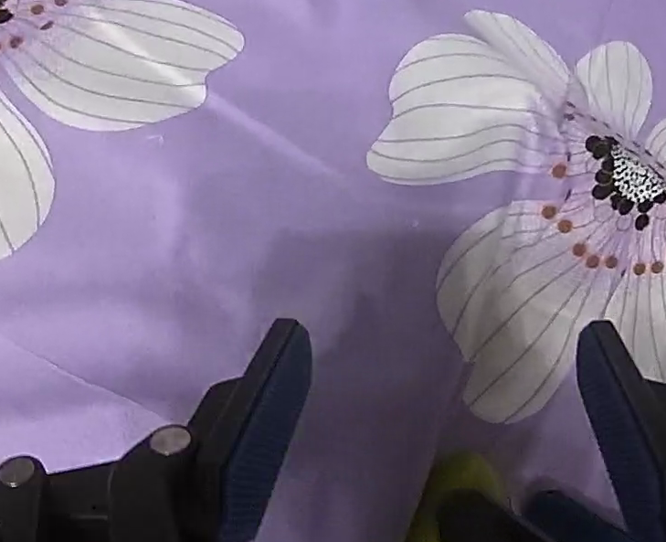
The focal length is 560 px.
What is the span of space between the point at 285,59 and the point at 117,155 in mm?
83

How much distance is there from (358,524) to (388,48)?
192 millimetres

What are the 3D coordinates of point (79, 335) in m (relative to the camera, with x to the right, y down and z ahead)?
(-0.082, 0.023, 0.168)

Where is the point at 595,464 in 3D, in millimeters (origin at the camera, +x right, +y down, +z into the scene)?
(99, 80, 196)

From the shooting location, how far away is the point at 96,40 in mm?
201

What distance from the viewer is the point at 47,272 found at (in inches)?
6.75

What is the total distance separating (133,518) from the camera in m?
0.07

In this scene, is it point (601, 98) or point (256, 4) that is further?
point (601, 98)

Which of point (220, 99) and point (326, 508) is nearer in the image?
point (326, 508)

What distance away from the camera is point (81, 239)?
179mm

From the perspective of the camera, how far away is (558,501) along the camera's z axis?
167 millimetres

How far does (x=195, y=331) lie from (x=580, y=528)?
14.0cm

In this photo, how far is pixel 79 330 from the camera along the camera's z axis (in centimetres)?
16.8

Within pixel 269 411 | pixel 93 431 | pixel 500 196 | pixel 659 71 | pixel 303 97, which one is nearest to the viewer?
pixel 269 411

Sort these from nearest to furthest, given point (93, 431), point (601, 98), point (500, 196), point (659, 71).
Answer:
point (93, 431), point (500, 196), point (601, 98), point (659, 71)

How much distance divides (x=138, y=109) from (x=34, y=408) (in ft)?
0.37

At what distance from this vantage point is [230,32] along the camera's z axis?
0.22 m

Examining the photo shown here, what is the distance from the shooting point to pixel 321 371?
17.8cm

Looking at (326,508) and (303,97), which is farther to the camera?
(303,97)

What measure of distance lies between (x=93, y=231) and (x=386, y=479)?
0.409 ft

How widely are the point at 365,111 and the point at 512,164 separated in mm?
64

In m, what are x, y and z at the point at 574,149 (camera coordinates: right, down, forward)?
(0.099, -0.049, 0.211)

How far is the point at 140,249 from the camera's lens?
18.4 centimetres
